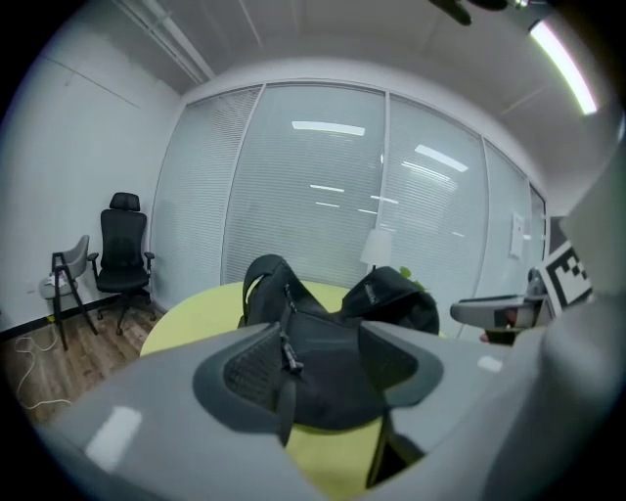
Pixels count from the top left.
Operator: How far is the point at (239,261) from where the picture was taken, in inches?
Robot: ~39.9 inches.
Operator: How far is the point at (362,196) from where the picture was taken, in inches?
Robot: ~36.9 inches.
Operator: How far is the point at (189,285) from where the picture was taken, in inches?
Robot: ~42.2 inches.
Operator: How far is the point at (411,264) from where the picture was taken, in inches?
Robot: ~37.3 inches.
